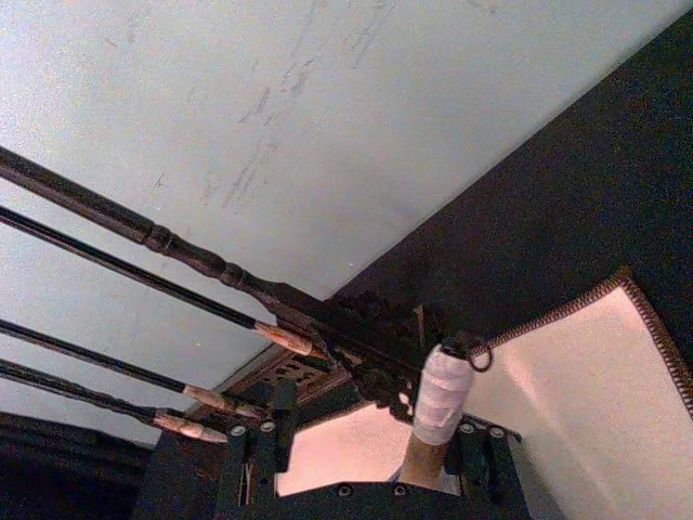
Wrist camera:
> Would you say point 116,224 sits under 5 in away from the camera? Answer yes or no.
no
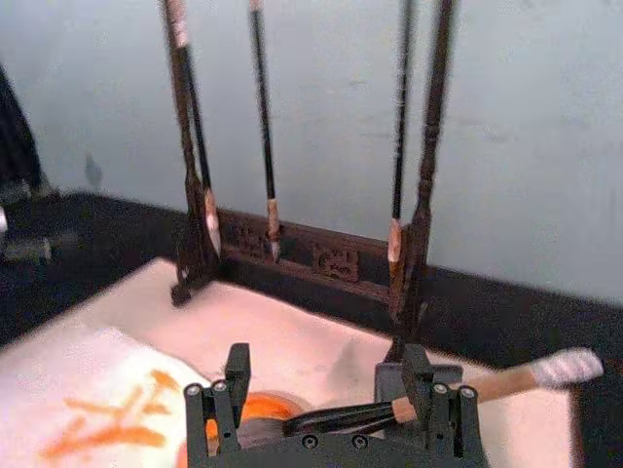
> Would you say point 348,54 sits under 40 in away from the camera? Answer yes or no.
yes
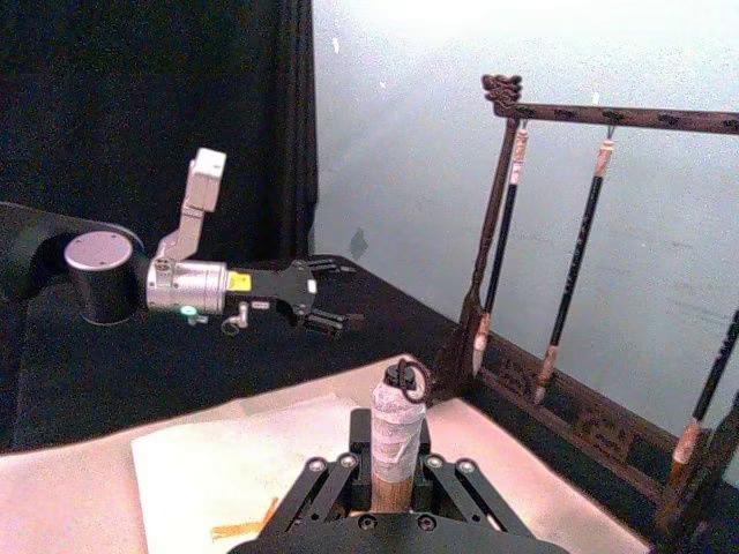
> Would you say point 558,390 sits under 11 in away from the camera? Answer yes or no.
no
